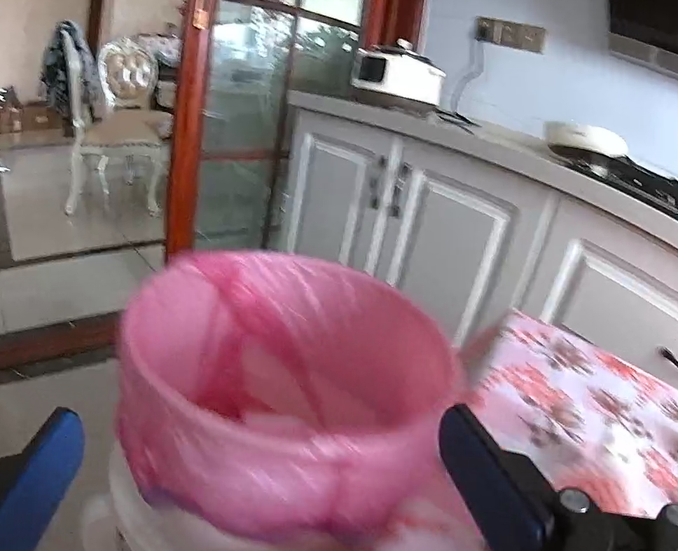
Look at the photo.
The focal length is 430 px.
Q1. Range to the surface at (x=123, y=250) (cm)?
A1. roughly 184.0 centimetres

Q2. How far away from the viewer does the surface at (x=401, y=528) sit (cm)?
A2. roughly 24.4 centimetres

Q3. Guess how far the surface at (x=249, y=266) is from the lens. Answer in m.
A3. roughly 0.389 metres

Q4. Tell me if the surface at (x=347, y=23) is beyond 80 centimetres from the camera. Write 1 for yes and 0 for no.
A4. 1

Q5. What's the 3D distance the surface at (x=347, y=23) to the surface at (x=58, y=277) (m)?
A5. roughly 1.517 metres

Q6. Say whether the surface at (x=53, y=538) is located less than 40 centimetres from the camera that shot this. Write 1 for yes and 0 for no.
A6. 0

